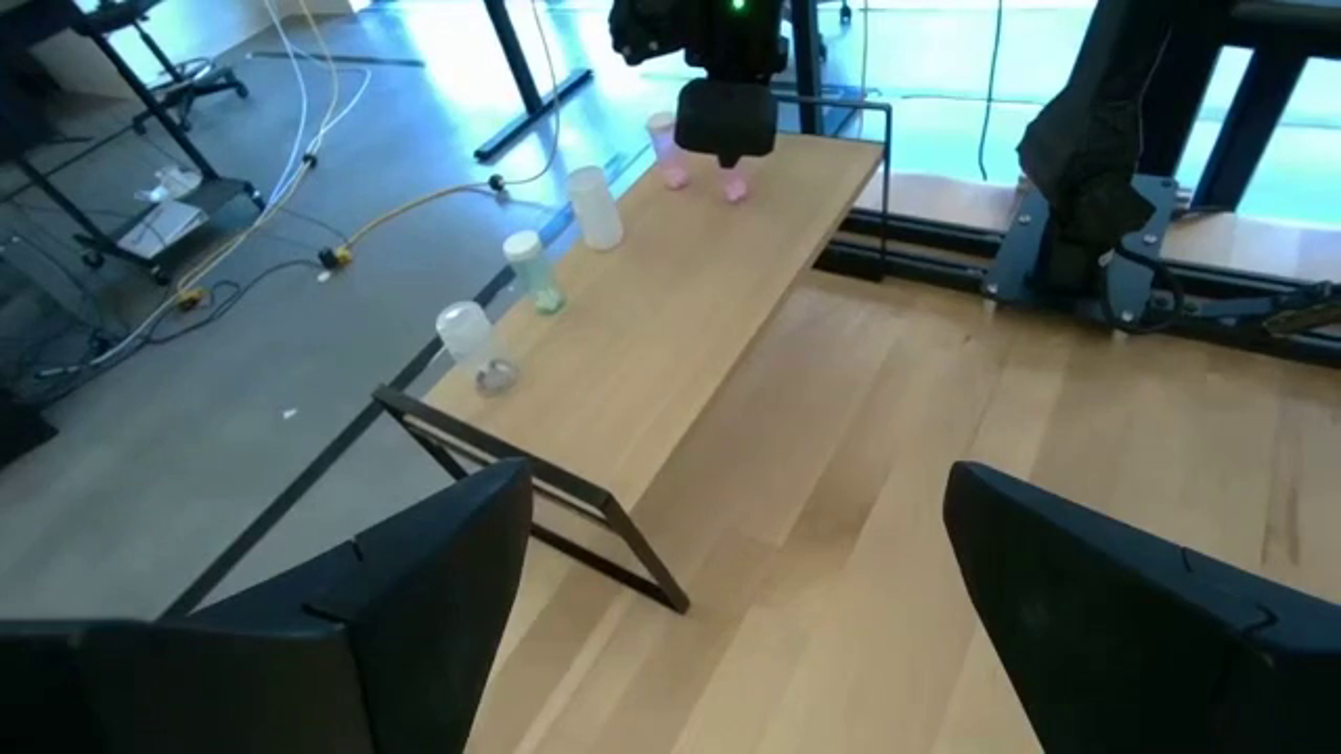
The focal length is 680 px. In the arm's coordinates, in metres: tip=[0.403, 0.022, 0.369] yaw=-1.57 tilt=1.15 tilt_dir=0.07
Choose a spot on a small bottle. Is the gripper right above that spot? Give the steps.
Small bottle: pixel (524, 250)
Going straight down, the gripper lands: below the image
Offset right in the image ≈ -0.144 m
Offset up in the image ≈ 0.341 m
Image right, in the arm's axes = (cos(yaw), sin(yaw)) = (cos(-1.57), sin(-1.57)) = (0.001, -1.000)
Image up, in the arm's axes = (-sin(yaw), cos(yaw)) = (1.000, 0.001)
Move = offset right · image right + offset up · image up = -0.144 · (0.001, -1.000) + 0.341 · (1.000, 0.001) = (0.341, 0.144) m
Goal = tip + move = (0.403, 0.022) + (0.341, 0.144) = (0.744, 0.166) m
Distance to move = √(0.341² + 0.144²) = 0.370 m
Lined up (within 0.02 m)? 0.370 ≥ 0.02, so no
